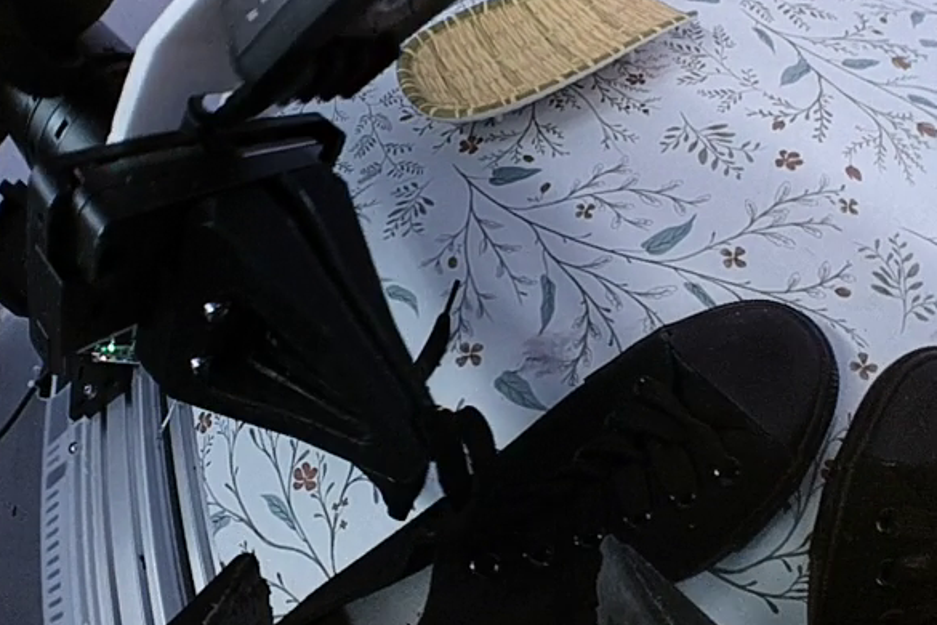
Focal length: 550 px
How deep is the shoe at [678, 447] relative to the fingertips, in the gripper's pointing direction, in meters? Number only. 0.059
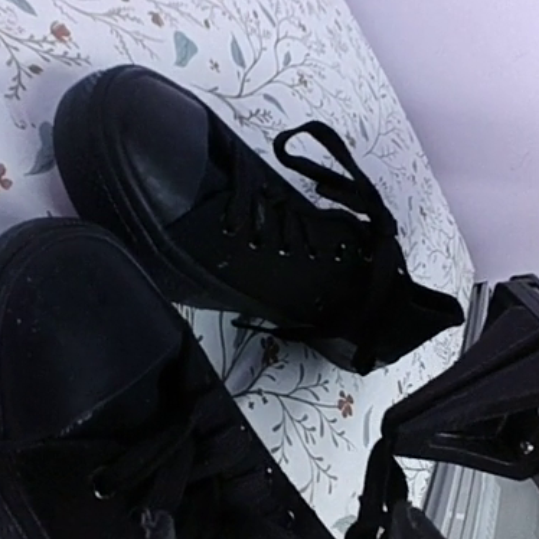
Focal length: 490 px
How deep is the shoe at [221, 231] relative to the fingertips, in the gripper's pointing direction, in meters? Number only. 0.106
